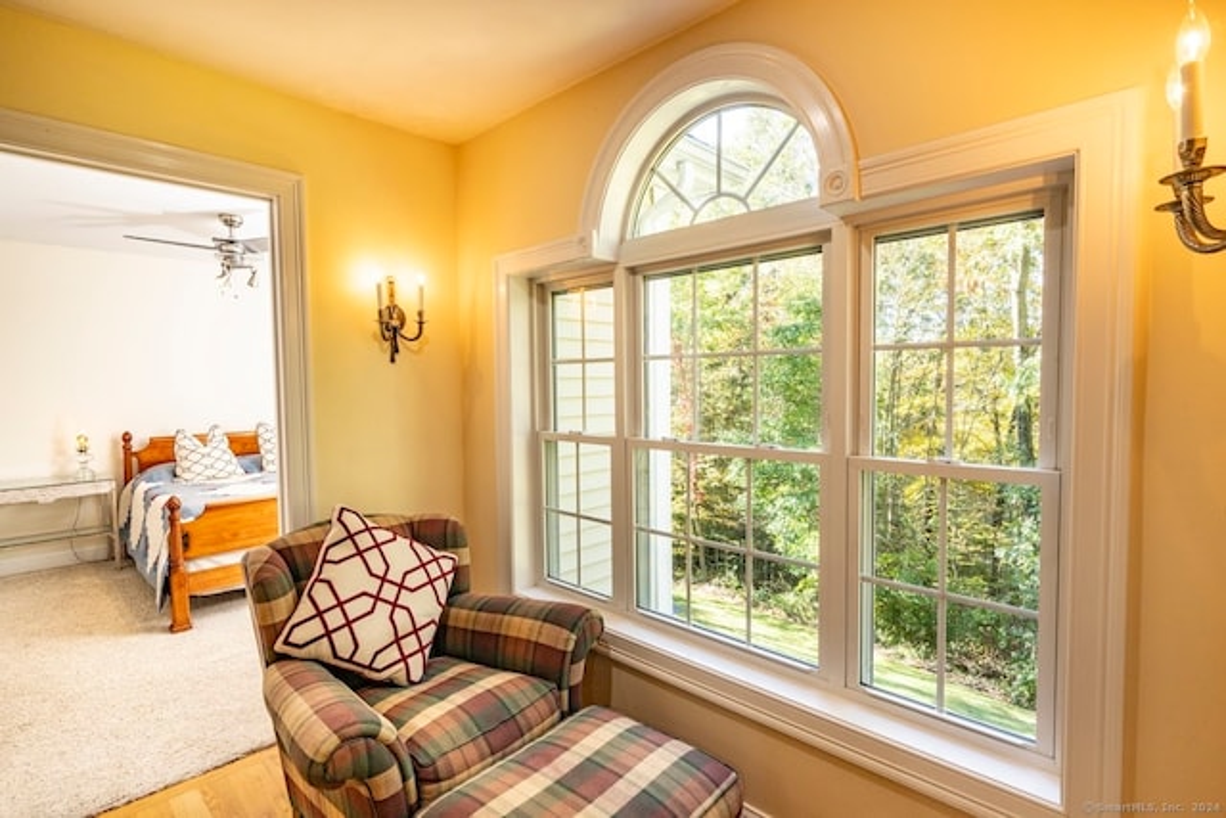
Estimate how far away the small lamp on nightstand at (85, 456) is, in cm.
471.9
